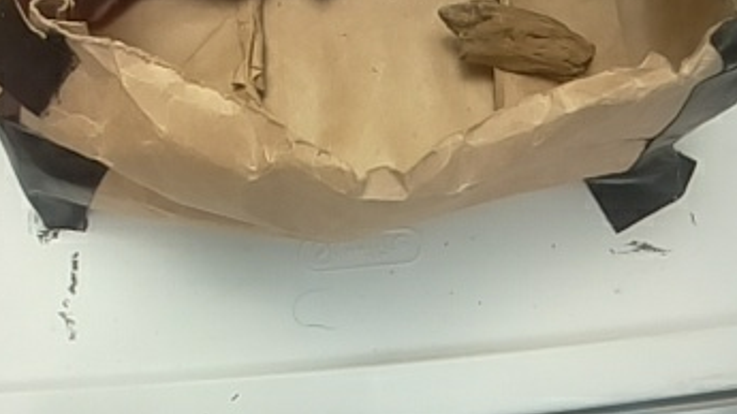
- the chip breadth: 2.6 centimetres
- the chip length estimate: 6.2 centimetres
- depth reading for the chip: 28.8 centimetres
